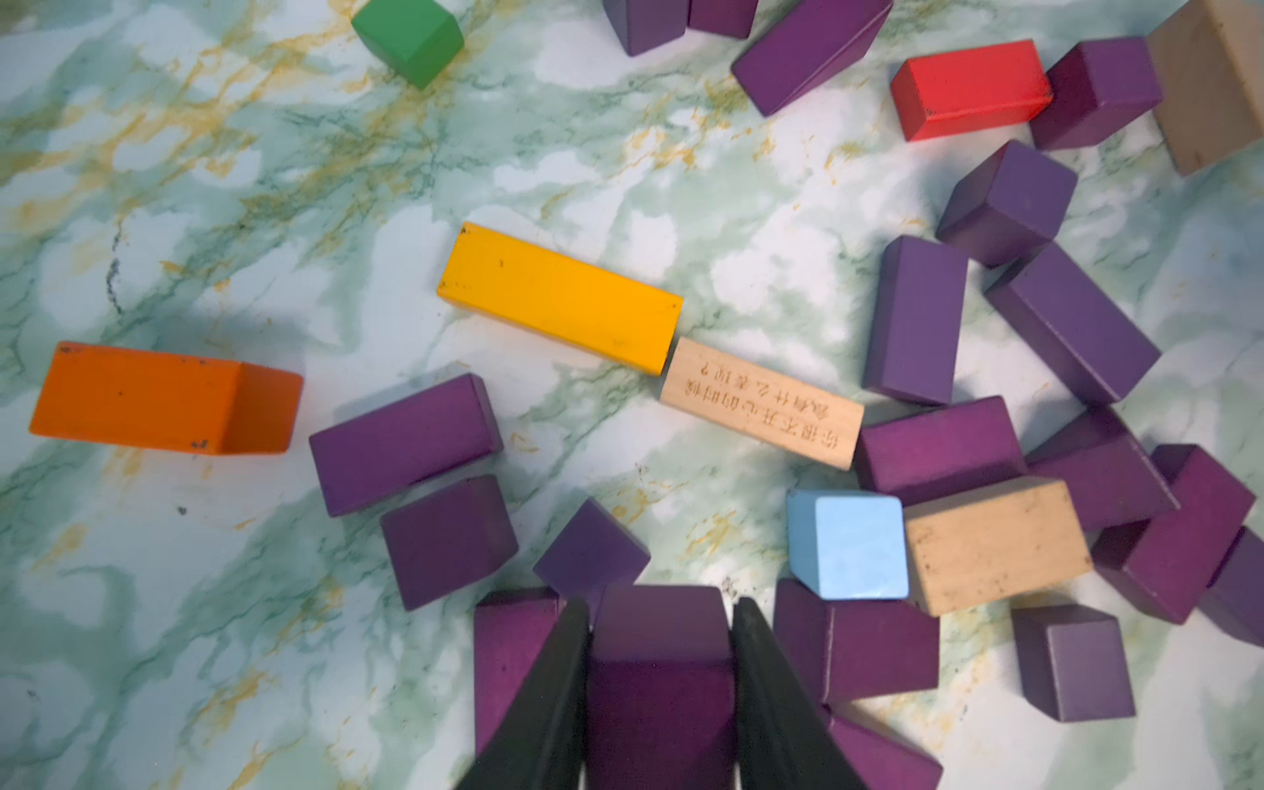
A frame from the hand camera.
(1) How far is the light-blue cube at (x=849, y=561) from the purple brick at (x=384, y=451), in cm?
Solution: Somewhere around 16.3 centimetres.
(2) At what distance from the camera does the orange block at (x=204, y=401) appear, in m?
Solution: 0.142 metres from the camera.
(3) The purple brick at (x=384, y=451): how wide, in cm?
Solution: Around 2.9 centimetres across.
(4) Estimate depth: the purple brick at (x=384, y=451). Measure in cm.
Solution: The purple brick at (x=384, y=451) sits about 15.7 centimetres away.
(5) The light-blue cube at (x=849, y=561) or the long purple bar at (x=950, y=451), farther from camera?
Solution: The long purple bar is the farther one.
